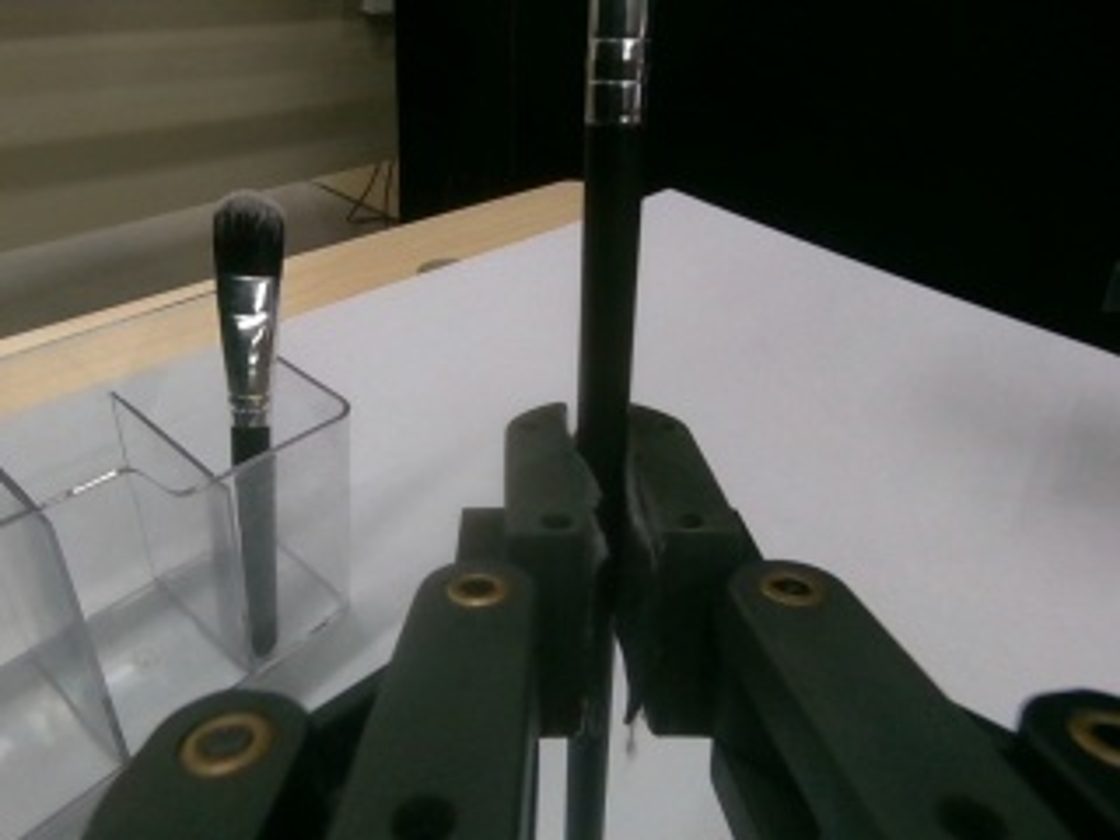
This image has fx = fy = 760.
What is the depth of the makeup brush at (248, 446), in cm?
22.1
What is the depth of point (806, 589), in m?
0.070
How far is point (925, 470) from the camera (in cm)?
37.8
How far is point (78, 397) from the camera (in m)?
0.211
